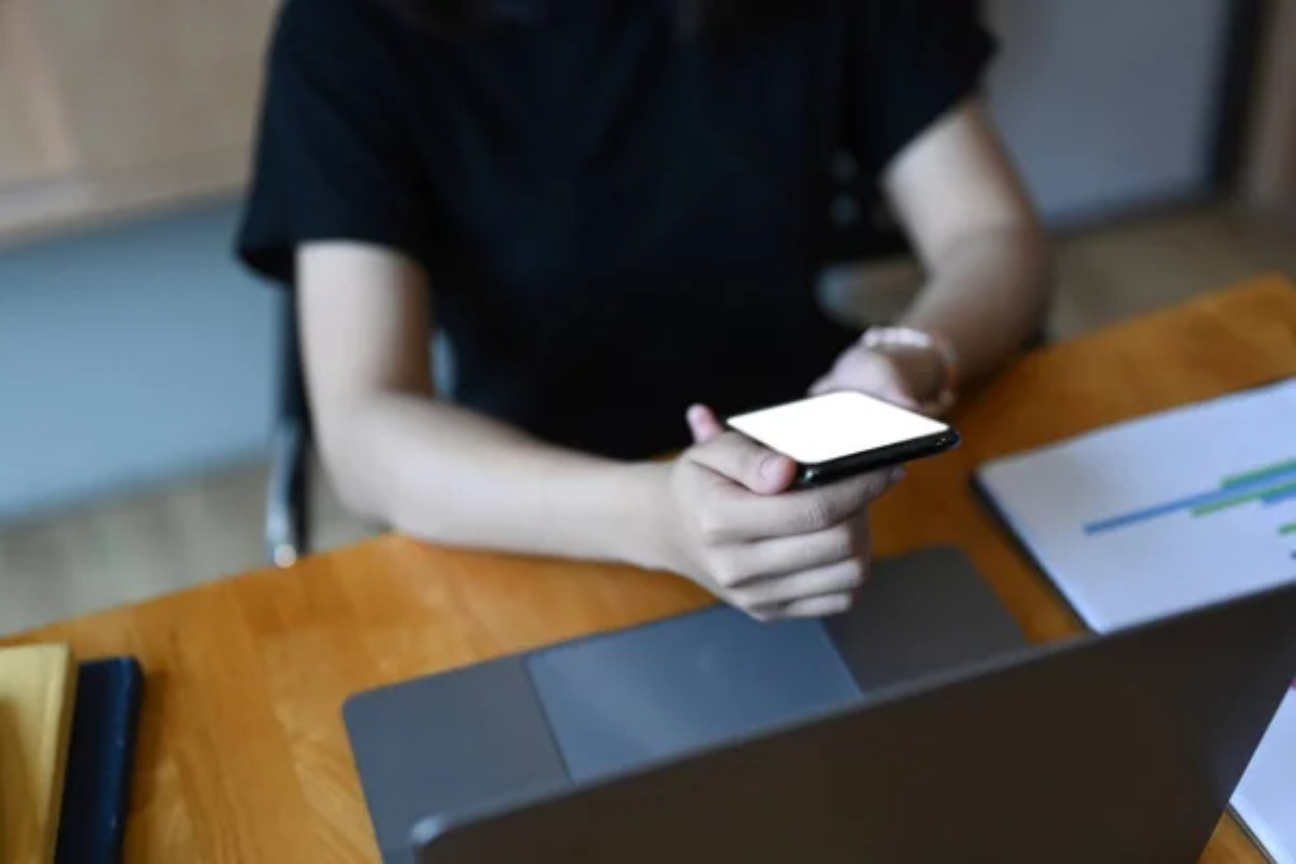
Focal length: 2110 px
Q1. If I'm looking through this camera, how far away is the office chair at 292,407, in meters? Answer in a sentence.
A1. The camera is separated from the office chair at 292,407 by 1.498 m.

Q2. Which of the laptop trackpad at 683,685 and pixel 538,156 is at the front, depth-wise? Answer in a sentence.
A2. Between the laptop trackpad at 683,685 and pixel 538,156, the one more in the foreground is the laptop trackpad at 683,685.

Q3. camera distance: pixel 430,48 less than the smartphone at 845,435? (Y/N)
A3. N

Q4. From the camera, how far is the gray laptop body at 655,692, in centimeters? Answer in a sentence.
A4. The z-distance from the camera to the gray laptop body at 655,692 is 104.2 cm.

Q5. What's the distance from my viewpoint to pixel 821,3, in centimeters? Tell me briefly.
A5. Along the camera's viewing axis, pixel 821,3 is 135.4 cm out.

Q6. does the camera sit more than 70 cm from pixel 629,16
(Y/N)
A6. Y

